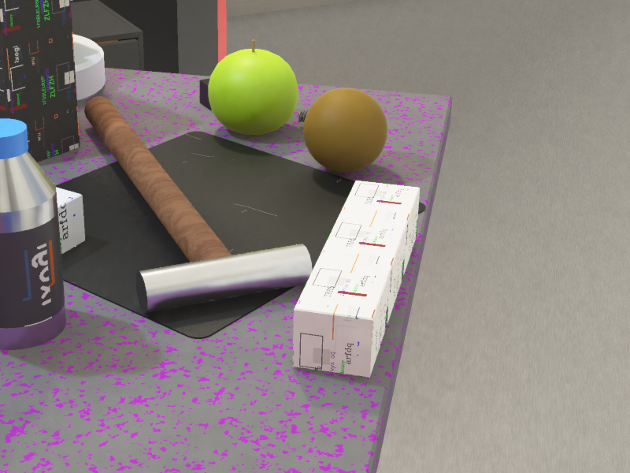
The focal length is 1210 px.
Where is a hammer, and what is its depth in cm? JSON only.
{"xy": [190, 232], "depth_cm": 80.6}
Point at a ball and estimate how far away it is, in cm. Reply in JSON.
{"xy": [345, 130], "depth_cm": 92.2}
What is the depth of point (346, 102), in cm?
92.8
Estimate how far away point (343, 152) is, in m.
0.929
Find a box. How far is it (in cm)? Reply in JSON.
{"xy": [356, 281], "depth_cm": 71.8}
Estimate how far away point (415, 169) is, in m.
0.978
